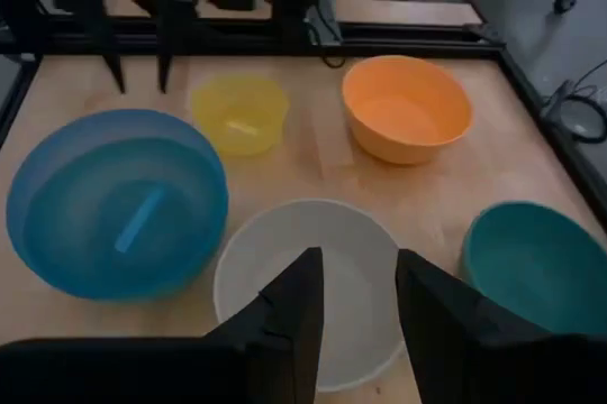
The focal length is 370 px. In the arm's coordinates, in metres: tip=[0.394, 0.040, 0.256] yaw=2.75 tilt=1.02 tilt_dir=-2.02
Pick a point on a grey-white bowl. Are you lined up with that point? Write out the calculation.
Grey-white bowl: at (354, 285)
Spot straight below the gripper: below the picture
Error right in the picture ≈ 0.049 m
Error up in the picture ≈ 0.113 m
Picture right, in the arm's axes = (cos(yaw), sin(yaw)) = (cos(2.75), sin(2.75)) = (-0.924, 0.382)
Picture up, in the arm's axes = (-sin(yaw), cos(yaw)) = (-0.382, -0.924)
Move = error right * picture right + error up * picture up = 0.049 * (-0.924, 0.382) + 0.113 * (-0.382, -0.924) = (-0.088, -0.086) m
New position = tip + move = (0.394, 0.040) + (-0.088, -0.086) = (0.306, -0.046) m
Length of the move = sqrt((-0.088)^2 + (-0.086)^2) = 0.123 m
Lined up (within 0.02 m)? 0.123 >= 0.02, so no
